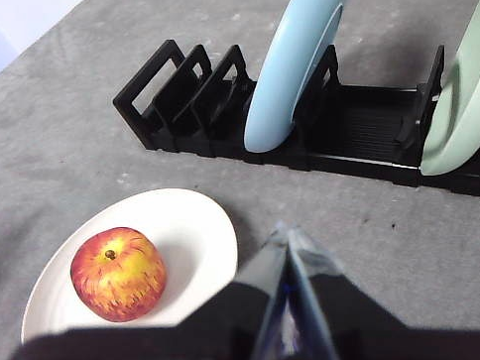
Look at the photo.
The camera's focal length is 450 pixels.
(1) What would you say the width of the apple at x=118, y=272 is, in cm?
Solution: 7.8cm
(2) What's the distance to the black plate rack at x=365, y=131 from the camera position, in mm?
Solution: 464mm
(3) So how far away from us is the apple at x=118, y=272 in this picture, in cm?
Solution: 34.7cm
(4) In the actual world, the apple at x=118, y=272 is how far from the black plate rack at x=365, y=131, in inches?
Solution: 10.5in
